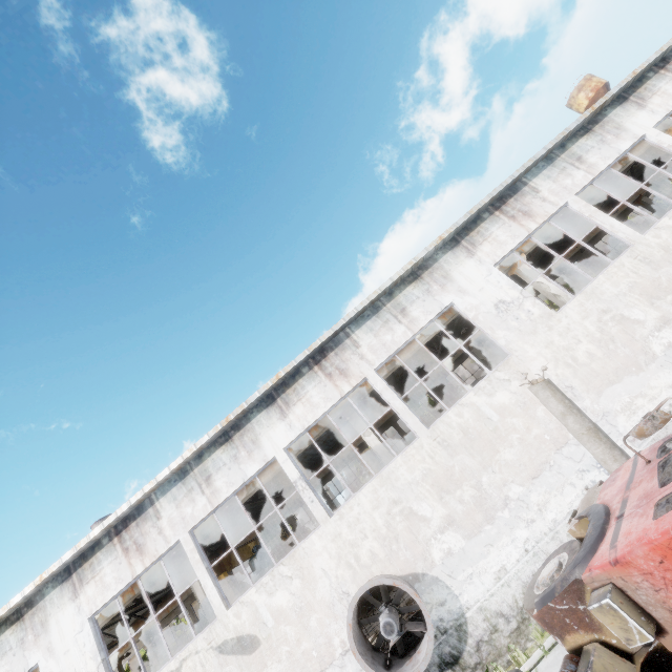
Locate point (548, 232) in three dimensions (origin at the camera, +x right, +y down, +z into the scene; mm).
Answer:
(9571, -4656, 15125)

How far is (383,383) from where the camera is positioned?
11461mm

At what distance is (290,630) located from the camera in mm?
9641

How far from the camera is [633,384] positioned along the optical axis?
32.6 ft

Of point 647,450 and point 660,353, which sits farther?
point 660,353

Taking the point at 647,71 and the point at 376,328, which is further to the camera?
the point at 647,71

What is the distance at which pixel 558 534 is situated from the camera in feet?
29.9

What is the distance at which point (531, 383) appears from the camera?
245 inches

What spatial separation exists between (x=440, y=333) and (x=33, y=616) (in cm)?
2041

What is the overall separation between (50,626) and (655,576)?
643 inches

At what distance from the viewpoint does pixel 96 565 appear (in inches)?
448

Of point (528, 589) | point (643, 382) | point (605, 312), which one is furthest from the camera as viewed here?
point (605, 312)

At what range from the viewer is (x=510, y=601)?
887 cm

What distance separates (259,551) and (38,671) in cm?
941

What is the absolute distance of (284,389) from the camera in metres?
12.1

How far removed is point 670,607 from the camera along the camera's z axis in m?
3.32

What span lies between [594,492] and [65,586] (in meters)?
15.7

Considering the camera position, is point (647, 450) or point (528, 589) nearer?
point (647, 450)

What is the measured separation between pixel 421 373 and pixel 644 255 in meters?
19.4

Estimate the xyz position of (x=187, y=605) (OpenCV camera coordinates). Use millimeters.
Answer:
(-11974, 21705, 27078)

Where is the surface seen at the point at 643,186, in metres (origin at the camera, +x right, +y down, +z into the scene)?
(11.05, -5.38, 12.09)

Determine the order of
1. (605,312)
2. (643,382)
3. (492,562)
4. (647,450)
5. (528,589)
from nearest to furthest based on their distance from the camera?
(647,450)
(528,589)
(492,562)
(643,382)
(605,312)

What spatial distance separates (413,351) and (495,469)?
19.2 ft
